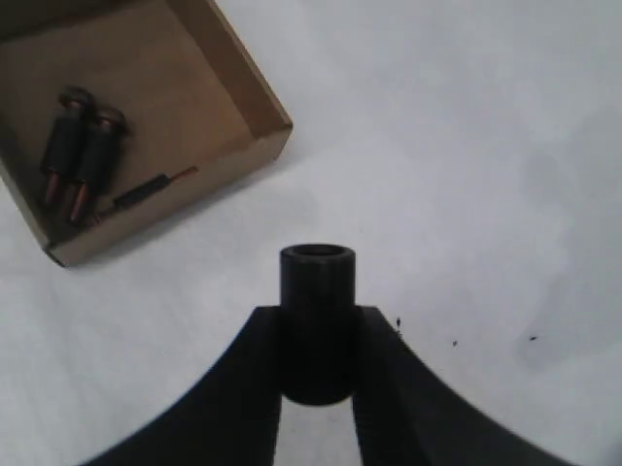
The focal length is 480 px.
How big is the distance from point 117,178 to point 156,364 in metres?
0.12

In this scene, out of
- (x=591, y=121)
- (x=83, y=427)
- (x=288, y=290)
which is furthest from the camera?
(x=591, y=121)

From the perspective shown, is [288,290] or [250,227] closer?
[288,290]

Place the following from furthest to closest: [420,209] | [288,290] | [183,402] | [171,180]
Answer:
[420,209] > [171,180] > [288,290] > [183,402]

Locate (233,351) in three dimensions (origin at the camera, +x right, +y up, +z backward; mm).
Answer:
(-15, -27, -93)

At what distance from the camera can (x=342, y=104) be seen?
0.35 meters

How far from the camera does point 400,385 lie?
80 millimetres

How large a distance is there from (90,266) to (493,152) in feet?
0.98

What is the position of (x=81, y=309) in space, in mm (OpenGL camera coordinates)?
(-131, -55, -274)

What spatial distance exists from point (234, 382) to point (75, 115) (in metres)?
0.25

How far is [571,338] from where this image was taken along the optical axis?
356 mm

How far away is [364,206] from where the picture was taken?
339 mm

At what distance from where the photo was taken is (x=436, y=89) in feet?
1.25

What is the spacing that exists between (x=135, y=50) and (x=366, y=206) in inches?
7.40

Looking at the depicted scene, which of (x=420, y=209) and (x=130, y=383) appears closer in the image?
(x=130, y=383)

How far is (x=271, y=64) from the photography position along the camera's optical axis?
1.142 ft

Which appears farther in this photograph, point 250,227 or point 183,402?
point 250,227

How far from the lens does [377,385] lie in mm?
85

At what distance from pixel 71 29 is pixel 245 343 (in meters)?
0.30

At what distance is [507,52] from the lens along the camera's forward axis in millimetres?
409

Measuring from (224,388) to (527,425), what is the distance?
31.9 cm

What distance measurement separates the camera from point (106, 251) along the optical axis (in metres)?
0.29

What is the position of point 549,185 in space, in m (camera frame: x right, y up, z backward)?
(0.190, 0.021, -0.386)
